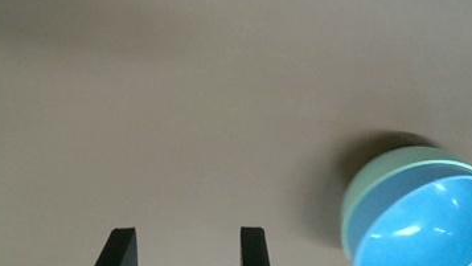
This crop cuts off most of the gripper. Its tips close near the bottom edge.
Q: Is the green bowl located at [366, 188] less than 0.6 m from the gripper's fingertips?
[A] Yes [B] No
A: A
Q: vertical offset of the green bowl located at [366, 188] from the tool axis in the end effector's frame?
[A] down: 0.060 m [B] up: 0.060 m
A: A
